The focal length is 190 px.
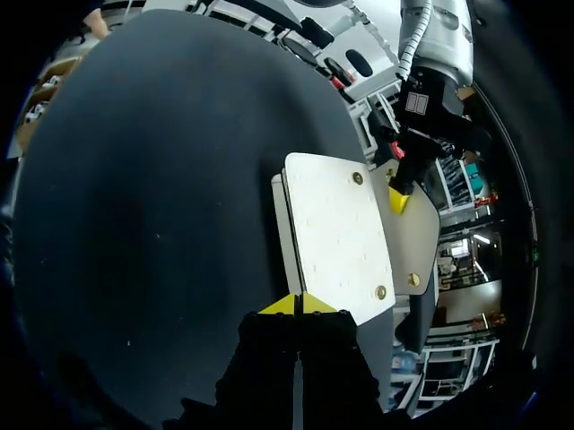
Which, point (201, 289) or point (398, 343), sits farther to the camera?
point (398, 343)

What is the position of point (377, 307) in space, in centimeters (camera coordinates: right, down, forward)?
(9.5, 10.2, 19.7)

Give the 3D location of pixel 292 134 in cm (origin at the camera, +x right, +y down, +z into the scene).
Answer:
(-0.8, -14.8, 29.6)

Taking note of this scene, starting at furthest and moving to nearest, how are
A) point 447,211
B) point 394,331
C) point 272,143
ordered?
point 447,211 > point 394,331 > point 272,143

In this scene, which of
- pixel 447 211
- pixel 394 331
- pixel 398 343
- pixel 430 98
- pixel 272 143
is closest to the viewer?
pixel 430 98

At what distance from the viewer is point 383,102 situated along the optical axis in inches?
103.32

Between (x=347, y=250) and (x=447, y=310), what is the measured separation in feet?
15.54

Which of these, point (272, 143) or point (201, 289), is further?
point (272, 143)

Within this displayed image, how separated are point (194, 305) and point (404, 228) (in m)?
0.26

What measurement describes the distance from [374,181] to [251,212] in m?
0.18

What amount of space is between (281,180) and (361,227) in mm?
106

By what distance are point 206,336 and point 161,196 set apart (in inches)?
5.27

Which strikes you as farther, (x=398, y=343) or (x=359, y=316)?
(x=398, y=343)

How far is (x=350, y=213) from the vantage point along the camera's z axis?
21.0 cm

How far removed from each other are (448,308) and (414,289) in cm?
460.5

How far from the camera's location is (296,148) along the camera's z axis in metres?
0.29

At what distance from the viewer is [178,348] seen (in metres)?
0.11

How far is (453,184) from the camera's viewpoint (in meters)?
1.86

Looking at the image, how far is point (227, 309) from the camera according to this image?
15.9 centimetres

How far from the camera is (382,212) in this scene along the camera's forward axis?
0.26 m

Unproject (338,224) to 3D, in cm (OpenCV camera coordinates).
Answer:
(4.3, 0.2, 19.8)

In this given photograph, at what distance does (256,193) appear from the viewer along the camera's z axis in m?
0.22

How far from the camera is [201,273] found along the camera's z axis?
0.498 feet
